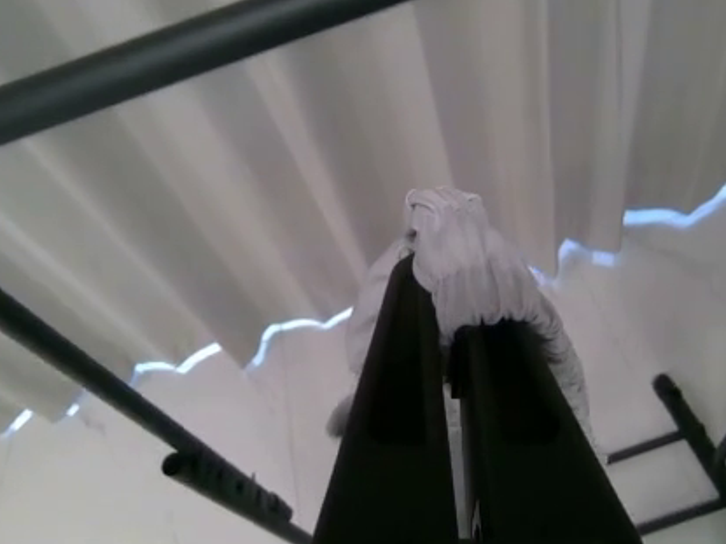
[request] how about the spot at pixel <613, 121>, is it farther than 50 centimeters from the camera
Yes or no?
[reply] Yes.
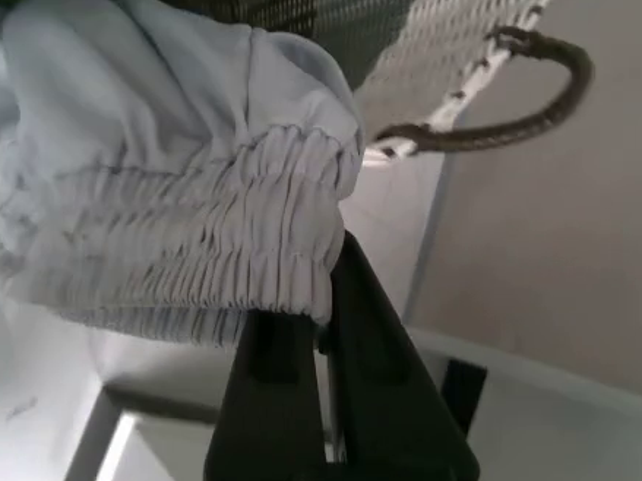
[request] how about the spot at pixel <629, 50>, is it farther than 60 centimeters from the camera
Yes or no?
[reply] Yes.
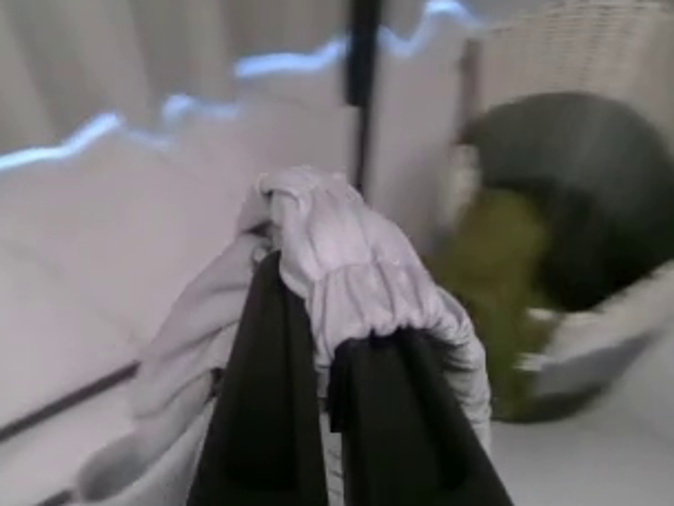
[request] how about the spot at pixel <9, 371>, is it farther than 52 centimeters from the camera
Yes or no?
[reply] Yes.
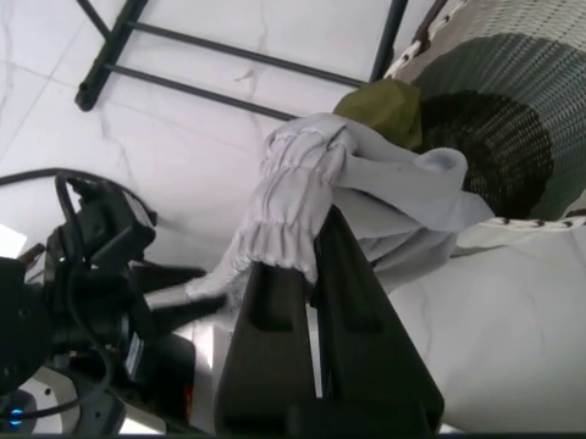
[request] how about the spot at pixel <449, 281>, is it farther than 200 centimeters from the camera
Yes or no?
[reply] No.
